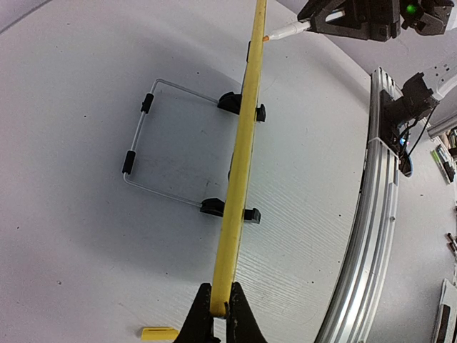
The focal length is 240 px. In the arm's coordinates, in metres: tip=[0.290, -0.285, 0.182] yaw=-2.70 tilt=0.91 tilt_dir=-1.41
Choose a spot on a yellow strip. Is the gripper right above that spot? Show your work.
Yellow strip: pixel (235, 203)
Spot straight below the gripper: (168, 275)
Error right in the picture ≈ -0.007 m (measured parallel to the ground, though from here the point appears right of the landing spot)
Error up in the picture ≈ 0.030 m
Picture right, in the arm's axes = (cos(yaw), sin(yaw)) = (cos(-2.70), sin(-2.70)) = (-0.904, -0.427)
Picture up, in the arm's axes = (-sin(yaw), cos(yaw)) = (0.427, -0.904)
Move = error right × picture right + error up × picture up = -0.007 × (-0.904, -0.427) + 0.030 × (0.427, -0.904) = (0.019, -0.024) m
New position = tip + move = (0.290, -0.285) + (0.019, -0.024) = (0.309, -0.309) m
Length of the move = √(0.019² + (-0.024)²) = 0.031 m
Lined up (within 0.02 m)? 0.031 ≥ 0.02, so no
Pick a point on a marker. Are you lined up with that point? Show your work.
Marker: pixel (295, 28)
Spot straight below the gripper: (168, 275)
Error right in the picture ≈ 0.059 m
Error up in the picture ≈ 0.182 m
Picture right, in the arm's axes = (cos(yaw), sin(yaw)) = (cos(-2.70), sin(-2.70)) = (-0.904, -0.427)
Picture up, in the arm's axes = (-sin(yaw), cos(yaw)) = (0.427, -0.904)
Move = error right × picture right + error up × picture up = 0.059 × (-0.904, -0.427) + 0.182 × (0.427, -0.904) = (0.024, -0.190) m
New position = tip + move = (0.290, -0.285) + (0.024, -0.190) = (0.314, -0.475) m
Length of the move = √(0.024² + (-0.190)²) = 0.192 m
Lined up (within 0.02 m)? 0.192 ≥ 0.02, so no
